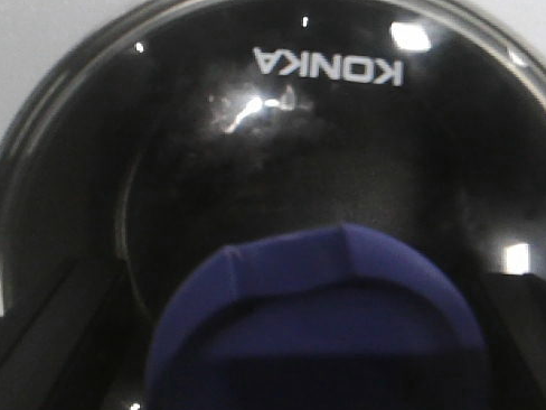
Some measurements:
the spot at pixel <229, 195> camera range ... 0.200 m
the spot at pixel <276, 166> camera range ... 0.198 m
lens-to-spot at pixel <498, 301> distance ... 0.094 m
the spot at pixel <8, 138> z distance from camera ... 0.145 m
